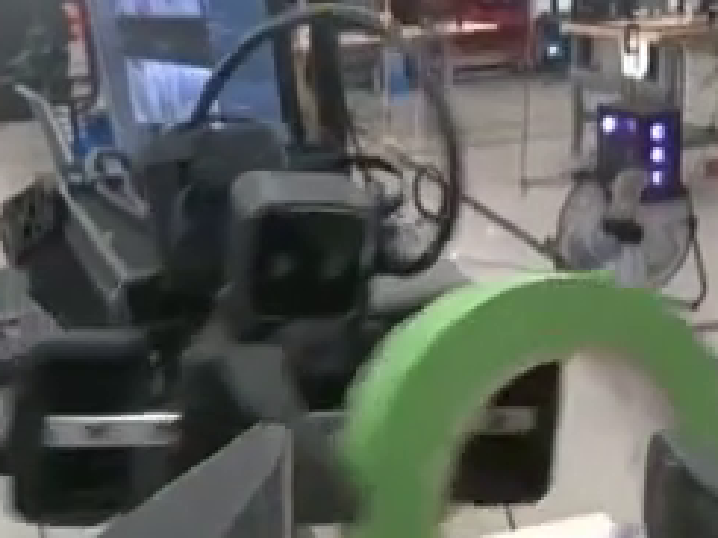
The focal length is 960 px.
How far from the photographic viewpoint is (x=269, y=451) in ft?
0.319

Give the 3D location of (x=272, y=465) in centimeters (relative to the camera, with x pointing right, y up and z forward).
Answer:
(-0.8, -1.9, 9.4)

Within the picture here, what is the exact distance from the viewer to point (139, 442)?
1.007 ft

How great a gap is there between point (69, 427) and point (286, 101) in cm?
65.9

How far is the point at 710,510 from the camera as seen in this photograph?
3.37 inches

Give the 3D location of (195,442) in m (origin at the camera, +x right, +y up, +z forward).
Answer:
(-0.051, -0.055, 0.302)

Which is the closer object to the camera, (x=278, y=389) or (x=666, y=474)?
(x=666, y=474)

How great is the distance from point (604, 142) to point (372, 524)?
4.411 m

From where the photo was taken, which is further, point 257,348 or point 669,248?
point 669,248

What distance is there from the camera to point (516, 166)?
5455mm

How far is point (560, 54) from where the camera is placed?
5.870m

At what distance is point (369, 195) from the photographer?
346 millimetres

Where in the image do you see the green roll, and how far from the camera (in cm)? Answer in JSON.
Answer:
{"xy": [534, 474], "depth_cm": 35.5}

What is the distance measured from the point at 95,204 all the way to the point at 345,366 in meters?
0.299

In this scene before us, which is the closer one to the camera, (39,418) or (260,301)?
(39,418)

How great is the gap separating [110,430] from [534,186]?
194.91 inches

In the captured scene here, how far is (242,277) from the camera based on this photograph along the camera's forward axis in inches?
13.07

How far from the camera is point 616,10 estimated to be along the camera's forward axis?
5555 millimetres
